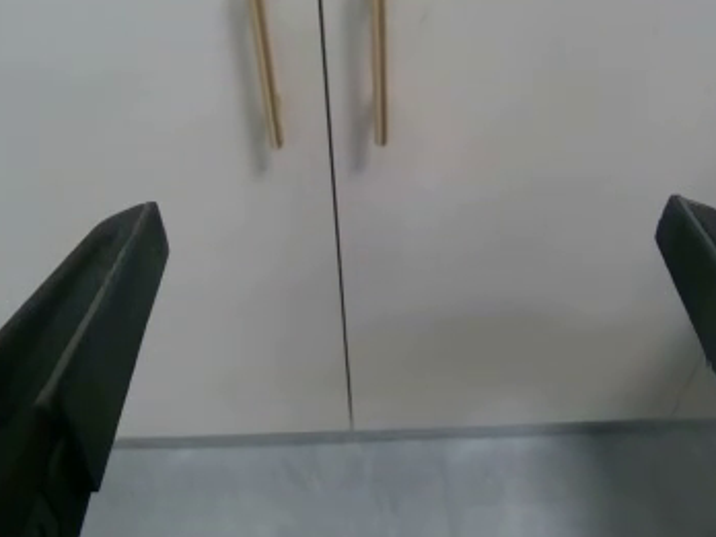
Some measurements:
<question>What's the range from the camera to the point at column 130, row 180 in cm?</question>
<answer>about 54.5cm</answer>
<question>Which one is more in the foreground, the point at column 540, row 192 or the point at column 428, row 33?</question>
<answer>the point at column 428, row 33</answer>
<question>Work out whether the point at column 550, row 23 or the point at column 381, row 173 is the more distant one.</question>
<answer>the point at column 381, row 173</answer>
